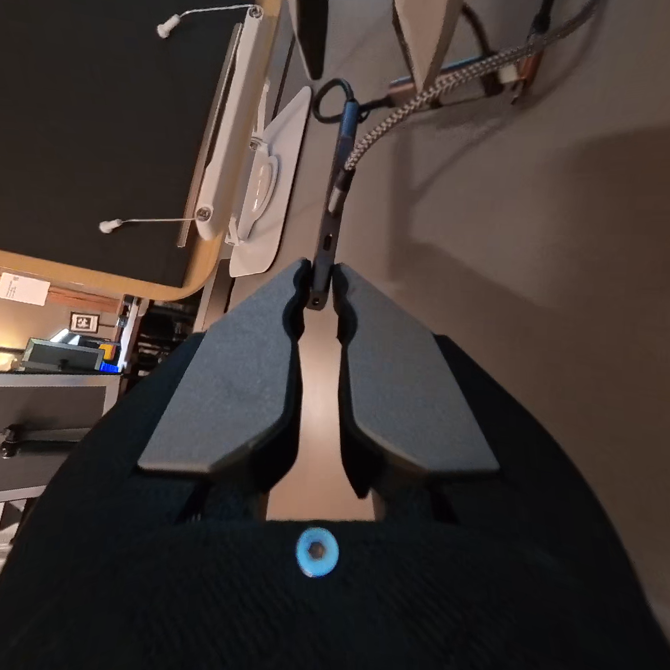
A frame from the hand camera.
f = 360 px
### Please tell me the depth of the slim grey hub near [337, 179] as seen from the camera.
14.3 centimeters

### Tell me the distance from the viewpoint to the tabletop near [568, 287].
13.9 centimeters

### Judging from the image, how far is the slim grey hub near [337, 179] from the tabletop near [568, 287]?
9.8 centimeters

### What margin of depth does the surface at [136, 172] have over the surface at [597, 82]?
16.1 centimeters

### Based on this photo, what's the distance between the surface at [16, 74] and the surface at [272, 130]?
26.9 centimeters

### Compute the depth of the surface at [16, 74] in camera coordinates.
30.3 centimeters

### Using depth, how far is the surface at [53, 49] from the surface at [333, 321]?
36.8 centimeters

